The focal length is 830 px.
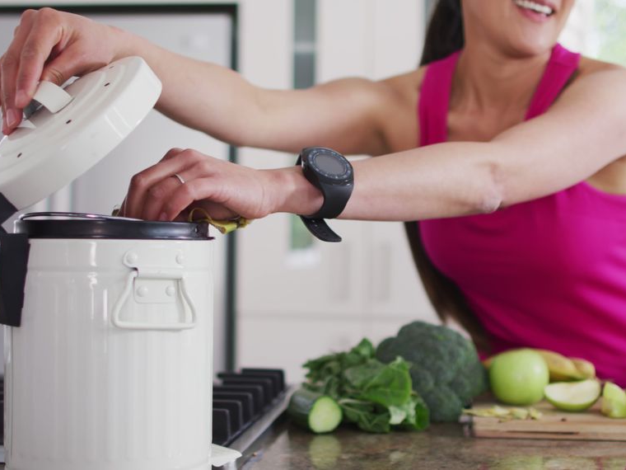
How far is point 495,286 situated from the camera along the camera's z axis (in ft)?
4.60

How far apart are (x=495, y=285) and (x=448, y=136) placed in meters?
0.27

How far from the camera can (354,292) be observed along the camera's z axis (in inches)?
114

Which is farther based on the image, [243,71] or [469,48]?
[243,71]

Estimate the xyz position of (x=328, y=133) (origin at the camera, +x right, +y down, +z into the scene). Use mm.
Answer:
(27, -174, 1432)

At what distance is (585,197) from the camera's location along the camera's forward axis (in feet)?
4.23

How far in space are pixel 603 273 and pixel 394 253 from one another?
5.09 feet

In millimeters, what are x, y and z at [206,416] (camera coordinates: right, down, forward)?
(-95, 162, 747)

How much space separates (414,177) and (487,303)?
0.60 metres

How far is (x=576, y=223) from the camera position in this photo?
1297 millimetres

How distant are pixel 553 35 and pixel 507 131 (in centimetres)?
33

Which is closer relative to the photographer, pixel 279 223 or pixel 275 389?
pixel 275 389

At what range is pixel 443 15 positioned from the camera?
1.54 meters

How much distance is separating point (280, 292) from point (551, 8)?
1.84 meters

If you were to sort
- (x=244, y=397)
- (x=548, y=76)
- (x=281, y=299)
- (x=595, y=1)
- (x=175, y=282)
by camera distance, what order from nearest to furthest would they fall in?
(x=175, y=282)
(x=244, y=397)
(x=548, y=76)
(x=281, y=299)
(x=595, y=1)

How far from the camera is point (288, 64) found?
9.66 feet

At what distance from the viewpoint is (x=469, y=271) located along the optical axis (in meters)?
1.41

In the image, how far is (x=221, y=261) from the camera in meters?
2.92

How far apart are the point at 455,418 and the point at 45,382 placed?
57 cm

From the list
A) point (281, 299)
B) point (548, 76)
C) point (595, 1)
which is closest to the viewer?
point (548, 76)

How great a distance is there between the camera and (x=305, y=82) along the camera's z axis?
298cm

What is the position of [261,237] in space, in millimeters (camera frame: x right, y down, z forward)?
(-181, 10, 2943)
